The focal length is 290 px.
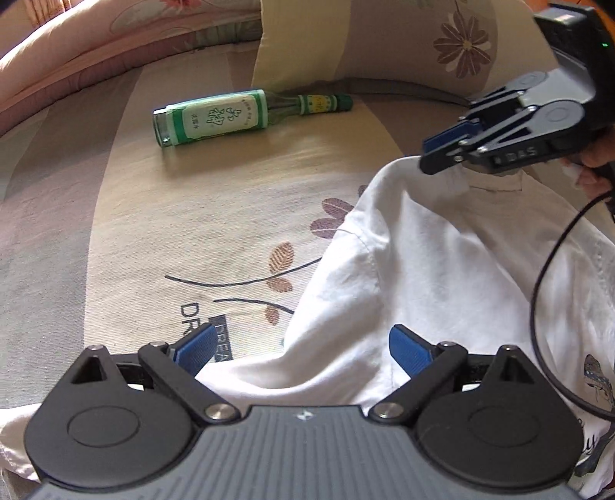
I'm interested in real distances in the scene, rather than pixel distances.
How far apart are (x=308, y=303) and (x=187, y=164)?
0.204 m

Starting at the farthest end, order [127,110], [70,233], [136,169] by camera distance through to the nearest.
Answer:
[127,110], [136,169], [70,233]

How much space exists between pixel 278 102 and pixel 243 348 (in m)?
0.267

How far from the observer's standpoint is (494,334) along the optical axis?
19.8 centimetres

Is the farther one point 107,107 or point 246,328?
point 107,107

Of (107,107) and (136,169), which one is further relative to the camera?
(107,107)

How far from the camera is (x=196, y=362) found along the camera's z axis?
0.363 feet

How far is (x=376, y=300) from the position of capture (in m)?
0.181

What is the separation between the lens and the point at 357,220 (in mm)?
211

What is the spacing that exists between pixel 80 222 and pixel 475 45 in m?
0.556

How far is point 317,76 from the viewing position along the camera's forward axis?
1.023 feet

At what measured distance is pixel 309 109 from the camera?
31.1cm

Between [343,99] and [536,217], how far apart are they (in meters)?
0.288

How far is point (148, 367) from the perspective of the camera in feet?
0.256

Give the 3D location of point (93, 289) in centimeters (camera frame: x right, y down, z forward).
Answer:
(-19.0, 2.7, 20.6)

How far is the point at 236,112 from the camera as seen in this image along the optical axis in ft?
0.904

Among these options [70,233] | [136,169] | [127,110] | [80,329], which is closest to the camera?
[80,329]

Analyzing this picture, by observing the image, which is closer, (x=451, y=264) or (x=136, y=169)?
(x=451, y=264)

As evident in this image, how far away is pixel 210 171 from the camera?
0.896 ft

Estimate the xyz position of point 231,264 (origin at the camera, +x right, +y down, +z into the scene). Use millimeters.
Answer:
(-59, 4, 230)

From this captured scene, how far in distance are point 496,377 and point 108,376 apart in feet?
0.386

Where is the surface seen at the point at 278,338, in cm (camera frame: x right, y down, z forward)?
(-1.9, 5.8, 20.5)

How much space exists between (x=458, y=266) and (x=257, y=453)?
22.9 cm
